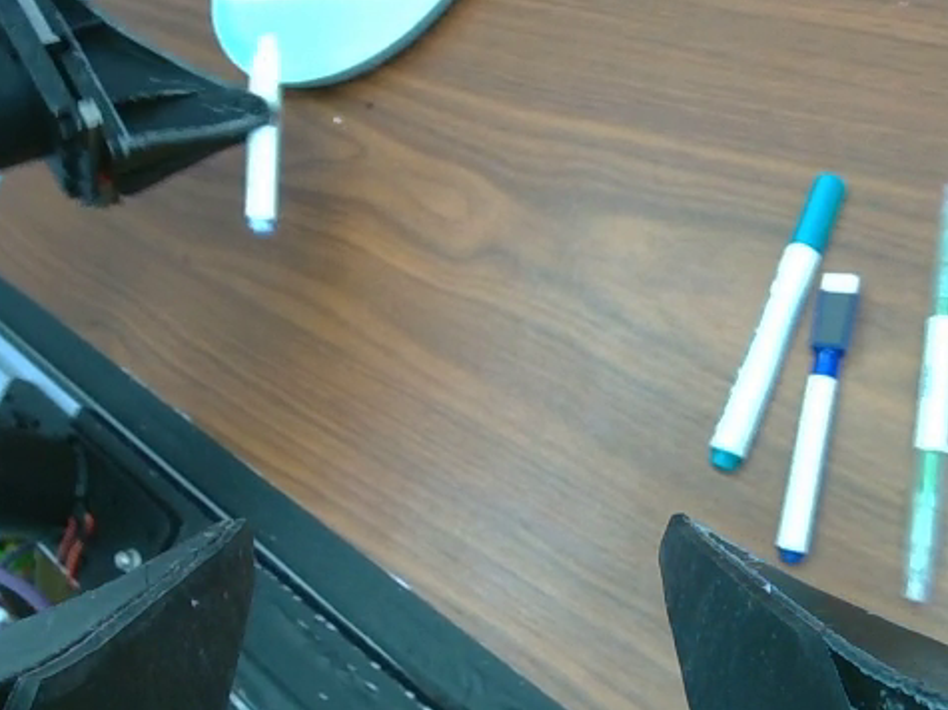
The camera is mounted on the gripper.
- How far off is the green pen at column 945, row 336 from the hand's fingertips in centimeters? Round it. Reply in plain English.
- Straight-line range from the fingertips to the green pen at column 945, row 336: 22 centimeters.
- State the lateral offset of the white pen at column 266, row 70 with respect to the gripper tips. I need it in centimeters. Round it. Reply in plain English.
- The lateral shift required before the jaws line up with the white pen at column 266, row 70 is 10 centimeters left.
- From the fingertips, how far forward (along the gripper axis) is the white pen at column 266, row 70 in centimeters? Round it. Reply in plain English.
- In the gripper's forward direction, the gap from the tips to the white pen at column 266, row 70 measures 32 centimeters.
